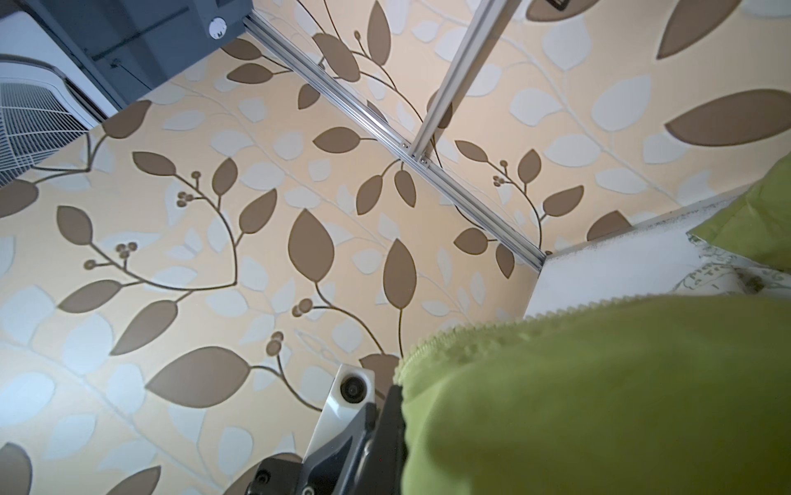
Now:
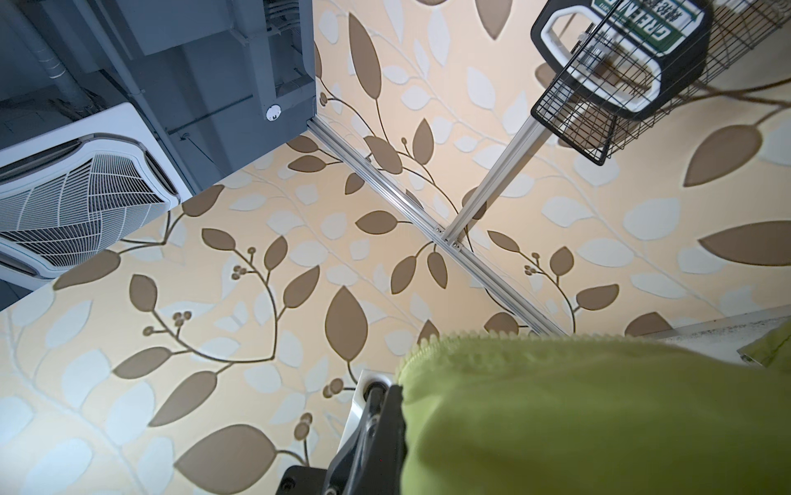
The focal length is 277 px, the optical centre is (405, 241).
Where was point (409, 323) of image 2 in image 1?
[377, 243]
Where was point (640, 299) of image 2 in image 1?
[603, 198]
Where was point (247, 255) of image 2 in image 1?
[192, 180]
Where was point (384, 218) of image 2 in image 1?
[345, 135]
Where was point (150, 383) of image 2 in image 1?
[104, 315]
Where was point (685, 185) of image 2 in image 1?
[659, 56]
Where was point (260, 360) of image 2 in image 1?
[222, 286]
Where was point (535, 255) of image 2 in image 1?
[503, 163]
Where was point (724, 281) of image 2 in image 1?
[684, 169]
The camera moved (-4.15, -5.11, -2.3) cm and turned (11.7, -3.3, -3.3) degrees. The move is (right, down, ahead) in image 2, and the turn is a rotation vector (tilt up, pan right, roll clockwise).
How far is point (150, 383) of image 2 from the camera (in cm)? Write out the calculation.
In image 1: (104, 315)
Lens distortion: small, but non-square pixels can throw off triangulation
Estimated depth: about 49.4 cm
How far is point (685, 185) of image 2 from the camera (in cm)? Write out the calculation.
In image 1: (659, 56)
Lens distortion: small, but non-square pixels can throw off triangulation
Estimated depth: about 38.1 cm
